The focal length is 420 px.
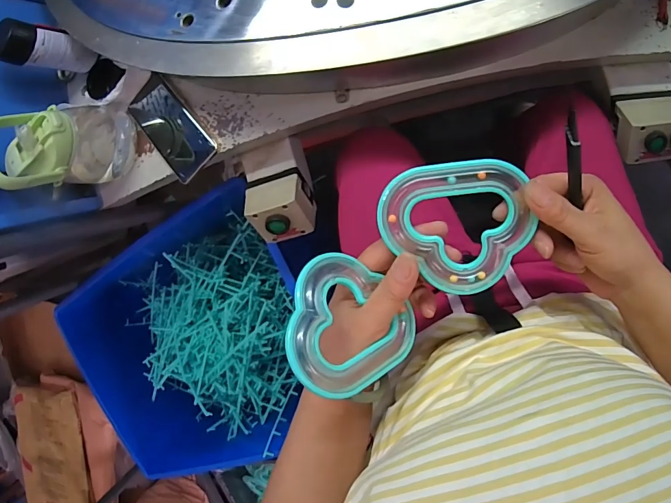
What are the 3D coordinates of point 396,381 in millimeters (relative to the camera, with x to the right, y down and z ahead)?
(59, 126, 393)

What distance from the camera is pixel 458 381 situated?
0.313 metres

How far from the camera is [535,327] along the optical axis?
316 mm

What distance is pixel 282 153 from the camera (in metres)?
0.594

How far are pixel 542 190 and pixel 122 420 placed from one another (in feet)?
3.924

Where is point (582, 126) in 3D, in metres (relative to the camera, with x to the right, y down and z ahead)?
(0.303, -0.164, 0.443)

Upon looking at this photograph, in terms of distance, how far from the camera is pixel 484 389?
27.7cm

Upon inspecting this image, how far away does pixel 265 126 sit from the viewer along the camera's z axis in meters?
0.536

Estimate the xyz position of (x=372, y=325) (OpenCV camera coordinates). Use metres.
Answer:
(0.027, 0.053, 0.295)

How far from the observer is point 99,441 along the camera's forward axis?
1.403m

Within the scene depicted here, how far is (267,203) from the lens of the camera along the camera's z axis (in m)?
0.582

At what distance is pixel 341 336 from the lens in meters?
0.306

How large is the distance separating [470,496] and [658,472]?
10.6cm

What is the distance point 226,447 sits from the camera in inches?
40.41
